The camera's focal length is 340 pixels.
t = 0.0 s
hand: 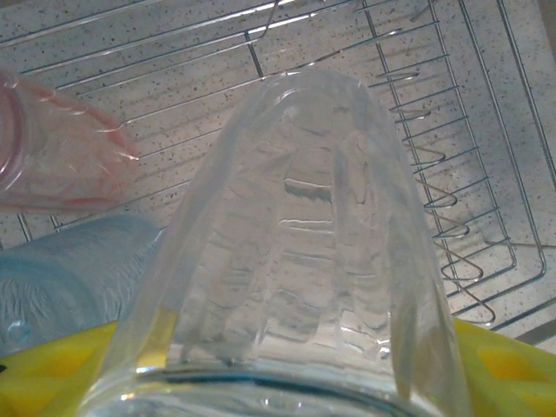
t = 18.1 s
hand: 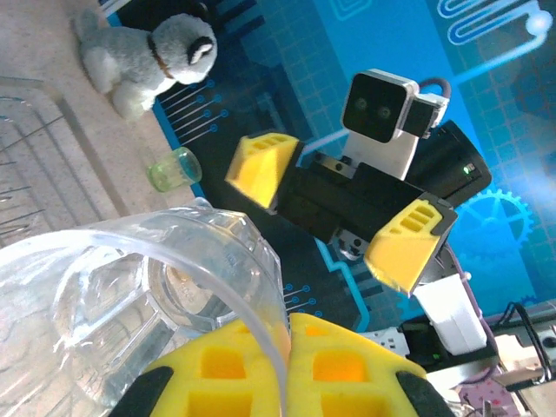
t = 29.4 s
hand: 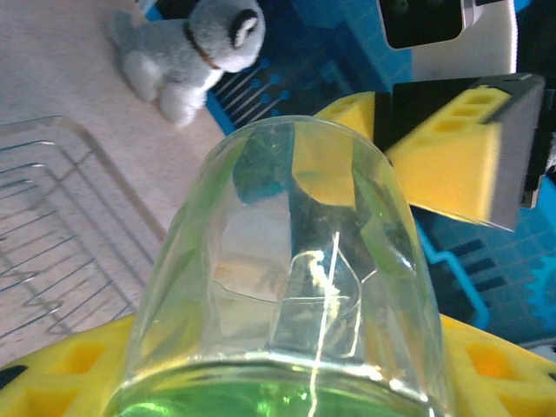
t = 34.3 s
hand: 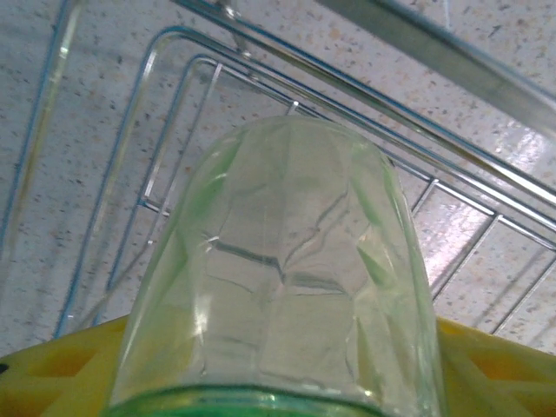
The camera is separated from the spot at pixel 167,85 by 0.152 m.
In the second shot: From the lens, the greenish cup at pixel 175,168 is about 0.636 m away.
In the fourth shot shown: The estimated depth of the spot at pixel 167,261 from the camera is 0.069 m.
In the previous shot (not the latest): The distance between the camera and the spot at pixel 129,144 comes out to 0.480 m.
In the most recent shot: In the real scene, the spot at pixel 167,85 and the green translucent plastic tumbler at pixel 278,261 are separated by 0.120 m, point to point.
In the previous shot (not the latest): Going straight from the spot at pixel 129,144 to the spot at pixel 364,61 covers 0.421 m.
